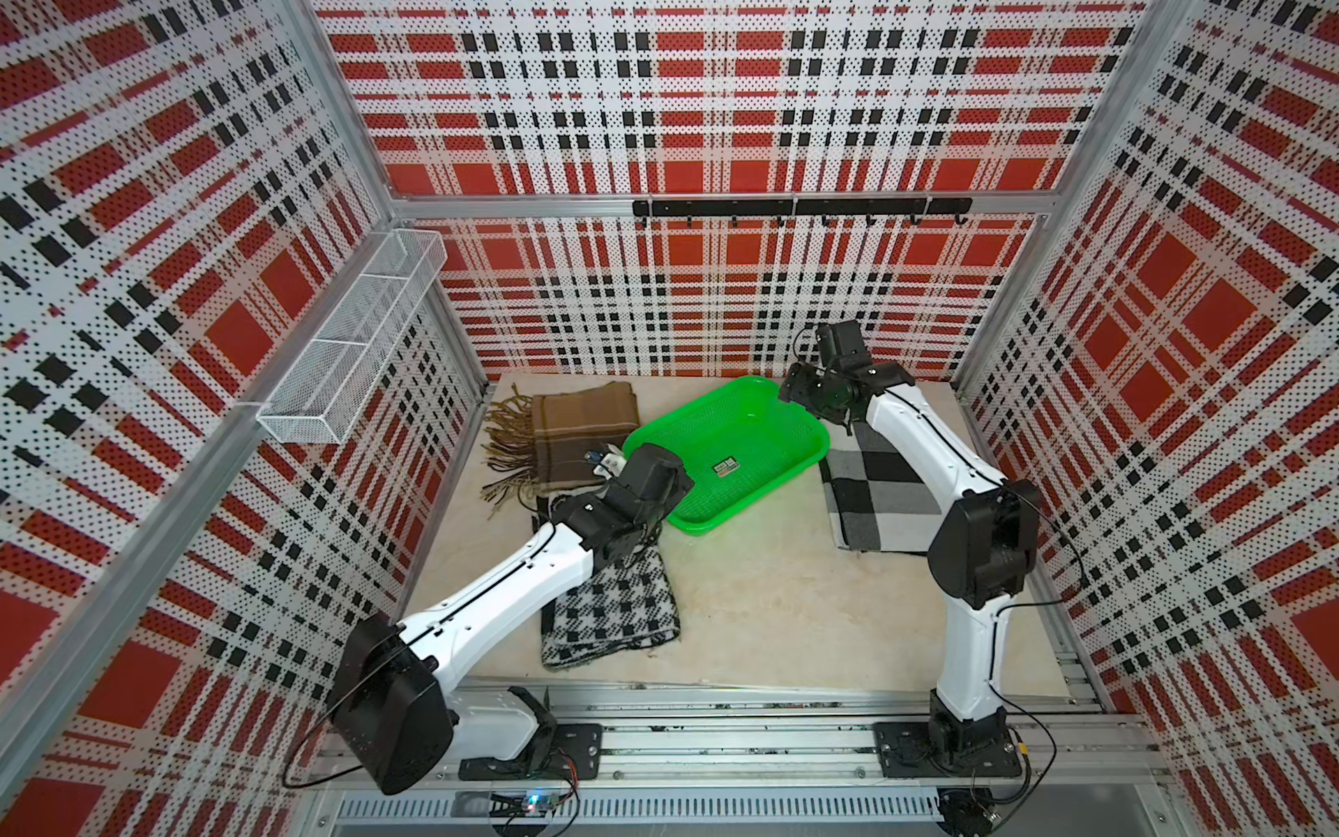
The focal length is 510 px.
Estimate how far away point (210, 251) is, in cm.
59.6
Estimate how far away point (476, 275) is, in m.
1.049
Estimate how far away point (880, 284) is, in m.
1.087
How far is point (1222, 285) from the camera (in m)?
0.654
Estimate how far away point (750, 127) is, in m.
0.833
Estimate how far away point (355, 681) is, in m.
0.418
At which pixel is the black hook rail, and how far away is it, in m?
(918, 210), 0.905 m
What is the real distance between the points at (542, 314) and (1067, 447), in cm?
108.1
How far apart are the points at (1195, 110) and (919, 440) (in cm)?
61.2
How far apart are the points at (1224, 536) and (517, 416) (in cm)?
121.8
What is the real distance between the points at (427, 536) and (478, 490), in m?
0.140
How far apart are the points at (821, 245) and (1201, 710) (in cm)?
92.3
